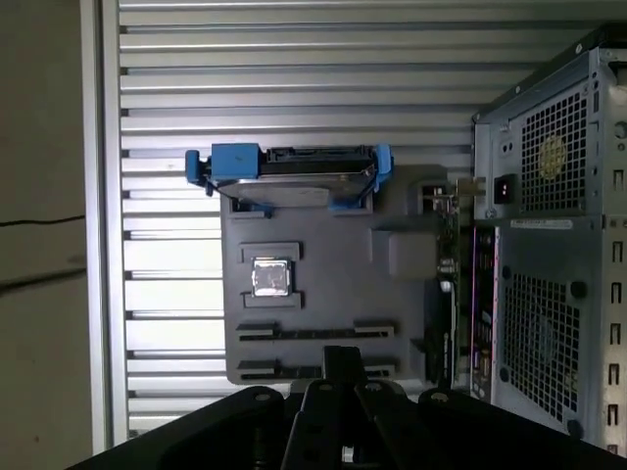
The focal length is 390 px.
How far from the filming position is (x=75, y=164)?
3.877 feet

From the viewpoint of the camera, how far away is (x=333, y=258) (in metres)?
0.37

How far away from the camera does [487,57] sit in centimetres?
37.1

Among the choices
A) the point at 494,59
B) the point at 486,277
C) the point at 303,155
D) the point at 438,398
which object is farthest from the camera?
the point at 494,59

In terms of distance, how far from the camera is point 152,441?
3.32 inches

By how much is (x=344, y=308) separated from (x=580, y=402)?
196mm

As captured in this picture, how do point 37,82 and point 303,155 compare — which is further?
point 37,82

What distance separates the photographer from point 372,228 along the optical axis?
0.37m

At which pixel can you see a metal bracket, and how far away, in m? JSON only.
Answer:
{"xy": [465, 187], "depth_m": 0.249}

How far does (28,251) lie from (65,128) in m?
0.40

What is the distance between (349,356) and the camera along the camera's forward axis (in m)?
0.15

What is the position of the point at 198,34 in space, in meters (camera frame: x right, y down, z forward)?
(-0.112, -0.199, 0.372)

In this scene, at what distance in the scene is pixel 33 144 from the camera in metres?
1.18

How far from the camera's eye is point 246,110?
14.70 inches

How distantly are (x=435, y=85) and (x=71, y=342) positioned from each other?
50.57 inches

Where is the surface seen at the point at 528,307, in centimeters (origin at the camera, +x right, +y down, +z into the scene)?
(15.4, 4.9, 27.6)

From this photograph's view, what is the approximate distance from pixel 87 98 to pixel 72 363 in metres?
1.11

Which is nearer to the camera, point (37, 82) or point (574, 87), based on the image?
point (574, 87)
